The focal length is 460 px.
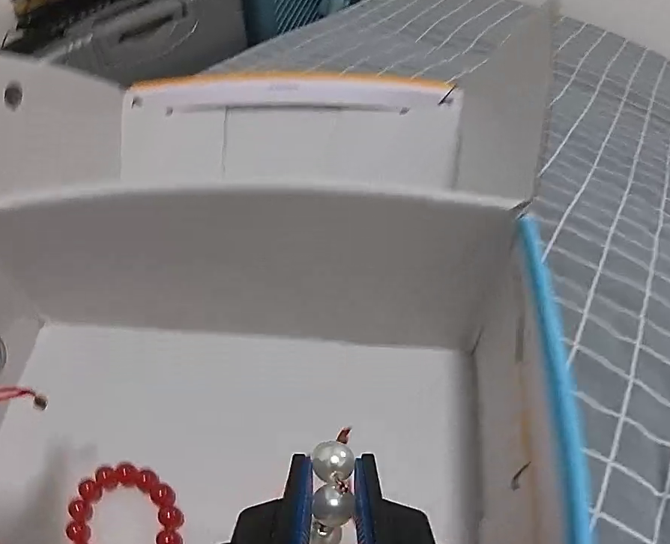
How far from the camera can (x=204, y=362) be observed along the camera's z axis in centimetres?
28.8

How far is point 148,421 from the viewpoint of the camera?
259 mm

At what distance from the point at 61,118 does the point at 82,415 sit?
0.25m

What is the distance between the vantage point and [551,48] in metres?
0.20

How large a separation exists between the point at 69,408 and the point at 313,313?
0.18 m

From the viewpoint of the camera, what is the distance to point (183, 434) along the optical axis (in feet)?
0.83

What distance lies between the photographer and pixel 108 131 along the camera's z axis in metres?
0.42

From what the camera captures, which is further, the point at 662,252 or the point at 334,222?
the point at 662,252

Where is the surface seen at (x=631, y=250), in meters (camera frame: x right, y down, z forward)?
(0.289, -0.034, 0.387)

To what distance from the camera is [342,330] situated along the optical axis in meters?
0.29

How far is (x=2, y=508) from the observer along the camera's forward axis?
213 millimetres

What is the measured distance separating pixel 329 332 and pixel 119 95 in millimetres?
351

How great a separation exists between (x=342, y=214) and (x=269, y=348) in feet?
0.38

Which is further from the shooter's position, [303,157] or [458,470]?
[303,157]

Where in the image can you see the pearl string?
[330,483]

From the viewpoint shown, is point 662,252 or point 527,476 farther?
point 662,252

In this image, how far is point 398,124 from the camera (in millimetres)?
425

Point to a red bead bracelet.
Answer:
(127, 521)

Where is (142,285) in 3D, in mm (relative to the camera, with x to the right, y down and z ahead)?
(-121, 5, 274)

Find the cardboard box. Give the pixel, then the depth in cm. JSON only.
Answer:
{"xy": [250, 288], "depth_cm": 26.9}
